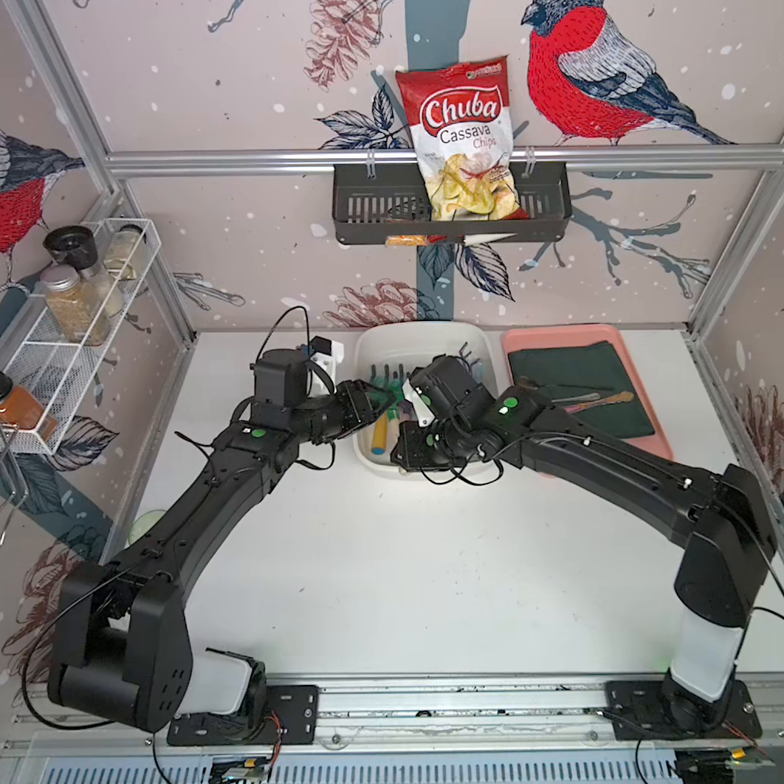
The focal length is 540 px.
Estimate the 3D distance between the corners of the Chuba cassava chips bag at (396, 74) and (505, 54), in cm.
17.8
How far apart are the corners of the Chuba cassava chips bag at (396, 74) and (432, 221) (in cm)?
22.4
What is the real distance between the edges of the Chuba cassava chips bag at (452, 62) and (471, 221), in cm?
24.0
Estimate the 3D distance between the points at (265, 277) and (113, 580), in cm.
83.4
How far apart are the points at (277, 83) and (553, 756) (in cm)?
108.3
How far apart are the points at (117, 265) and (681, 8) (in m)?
0.95
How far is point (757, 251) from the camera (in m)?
1.07
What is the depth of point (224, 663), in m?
0.60
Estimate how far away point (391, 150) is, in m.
0.97
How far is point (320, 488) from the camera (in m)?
0.98
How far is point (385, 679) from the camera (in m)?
0.78
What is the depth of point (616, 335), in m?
1.21
